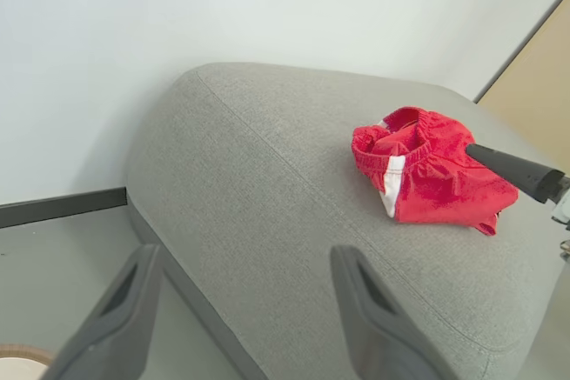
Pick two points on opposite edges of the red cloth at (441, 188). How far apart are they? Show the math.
True size ≈ 16.2 cm
Edge pixels: (384, 119), (472, 226)
Size in the image = √((472 − 384)² + (226 − 119)²) = 139 px
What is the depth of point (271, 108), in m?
0.531
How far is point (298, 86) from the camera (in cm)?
59.7
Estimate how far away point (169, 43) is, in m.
0.589
